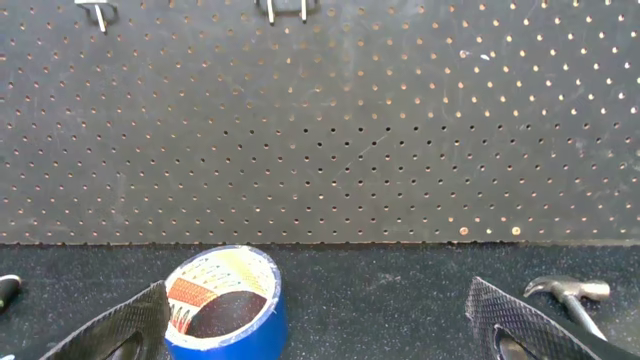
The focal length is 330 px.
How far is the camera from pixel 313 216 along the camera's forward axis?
0.327 m

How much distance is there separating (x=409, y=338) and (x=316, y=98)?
0.210m

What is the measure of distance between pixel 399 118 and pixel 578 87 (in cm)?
14.9

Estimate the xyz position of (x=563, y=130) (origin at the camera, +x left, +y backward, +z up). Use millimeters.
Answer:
(-215, -285, 46)

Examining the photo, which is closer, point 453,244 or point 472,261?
point 472,261

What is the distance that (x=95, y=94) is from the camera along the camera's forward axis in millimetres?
308

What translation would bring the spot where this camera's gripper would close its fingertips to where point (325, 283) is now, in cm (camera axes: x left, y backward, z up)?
(-0.6, -19.6, -6.0)

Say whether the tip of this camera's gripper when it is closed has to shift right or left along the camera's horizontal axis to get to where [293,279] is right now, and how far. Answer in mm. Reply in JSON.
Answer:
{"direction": "left", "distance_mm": 23}

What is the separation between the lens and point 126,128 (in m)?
0.315

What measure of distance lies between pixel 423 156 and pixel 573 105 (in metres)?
0.131

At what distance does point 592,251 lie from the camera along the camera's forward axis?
0.310 m

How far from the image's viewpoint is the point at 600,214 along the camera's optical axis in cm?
30.9

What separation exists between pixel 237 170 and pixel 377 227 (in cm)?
14.9

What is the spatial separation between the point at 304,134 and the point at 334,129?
28 mm

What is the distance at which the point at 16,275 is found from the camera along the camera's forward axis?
32.0 centimetres

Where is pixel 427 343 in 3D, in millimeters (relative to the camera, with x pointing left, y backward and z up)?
(-81, -241, -118)

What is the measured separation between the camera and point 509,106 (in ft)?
0.925

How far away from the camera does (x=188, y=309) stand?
0.837 ft

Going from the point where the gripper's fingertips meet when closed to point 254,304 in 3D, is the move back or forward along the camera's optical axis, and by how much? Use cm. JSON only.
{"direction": "forward", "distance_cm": 17.3}

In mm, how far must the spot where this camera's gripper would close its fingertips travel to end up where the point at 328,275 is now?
211

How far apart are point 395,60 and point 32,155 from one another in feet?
1.203

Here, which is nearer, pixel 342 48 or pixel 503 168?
pixel 342 48

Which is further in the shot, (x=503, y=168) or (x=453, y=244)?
(x=453, y=244)

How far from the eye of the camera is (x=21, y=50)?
11.90 inches

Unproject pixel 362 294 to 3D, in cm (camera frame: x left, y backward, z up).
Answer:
(-3.8, -28.2, -9.6)
